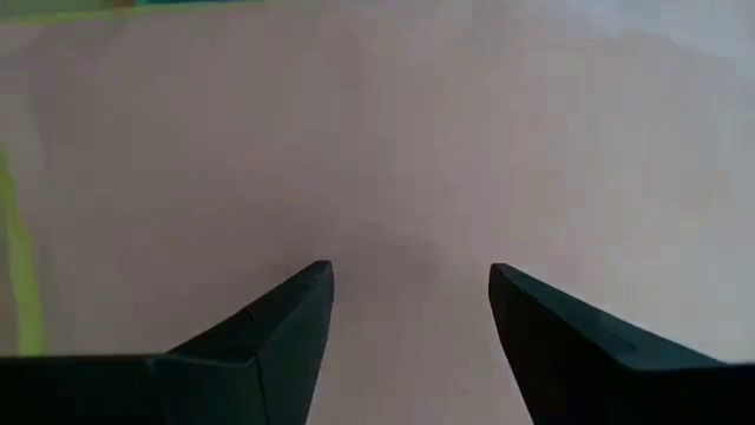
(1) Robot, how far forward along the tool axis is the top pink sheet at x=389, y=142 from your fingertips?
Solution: approximately 0.023 m
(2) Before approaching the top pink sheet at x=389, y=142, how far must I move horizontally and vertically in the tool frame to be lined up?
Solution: 0.007 m to the left, 0.035 m up
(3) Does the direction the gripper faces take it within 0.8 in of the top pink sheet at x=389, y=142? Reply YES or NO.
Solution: NO
